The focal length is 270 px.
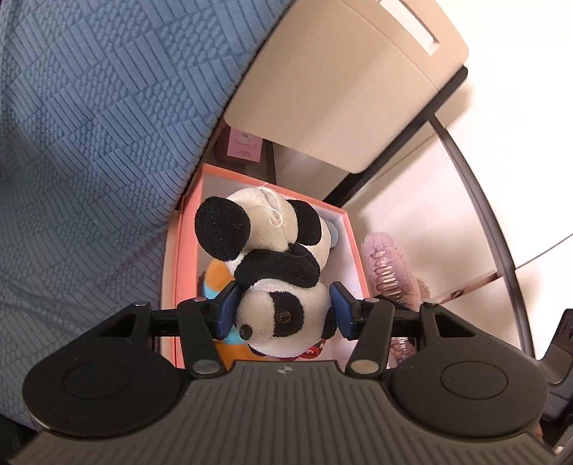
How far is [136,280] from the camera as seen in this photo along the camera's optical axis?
1.214 feet

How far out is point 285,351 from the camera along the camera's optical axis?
12.5cm

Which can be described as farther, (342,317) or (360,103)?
(360,103)

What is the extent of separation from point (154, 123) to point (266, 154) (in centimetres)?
94.4

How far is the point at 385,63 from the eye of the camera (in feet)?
1.150

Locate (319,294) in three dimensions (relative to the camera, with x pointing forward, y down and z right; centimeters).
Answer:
(13.3, 3.2, 1.5)

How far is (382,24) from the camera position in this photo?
296mm

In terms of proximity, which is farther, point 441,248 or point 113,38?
point 441,248

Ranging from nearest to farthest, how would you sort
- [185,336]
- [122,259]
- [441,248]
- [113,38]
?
[185,336]
[113,38]
[122,259]
[441,248]

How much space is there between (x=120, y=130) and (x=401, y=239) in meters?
0.572

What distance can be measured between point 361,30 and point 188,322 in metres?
0.403

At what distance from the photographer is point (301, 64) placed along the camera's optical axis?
0.330m

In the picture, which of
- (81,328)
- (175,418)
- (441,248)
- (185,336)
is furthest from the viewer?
(441,248)

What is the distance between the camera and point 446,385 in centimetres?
5.0

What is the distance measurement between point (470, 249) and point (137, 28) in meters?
0.607

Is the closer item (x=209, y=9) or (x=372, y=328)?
(x=372, y=328)

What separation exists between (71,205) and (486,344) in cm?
49.5

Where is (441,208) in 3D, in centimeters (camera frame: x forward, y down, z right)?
(50.7, -4.4, 31.7)

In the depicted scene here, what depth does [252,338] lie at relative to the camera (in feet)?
0.397

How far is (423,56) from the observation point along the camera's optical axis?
0.347m

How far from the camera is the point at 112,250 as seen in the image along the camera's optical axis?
0.366m

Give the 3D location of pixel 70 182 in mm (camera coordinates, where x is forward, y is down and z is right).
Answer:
(320, -73, -339)

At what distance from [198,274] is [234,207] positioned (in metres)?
0.210
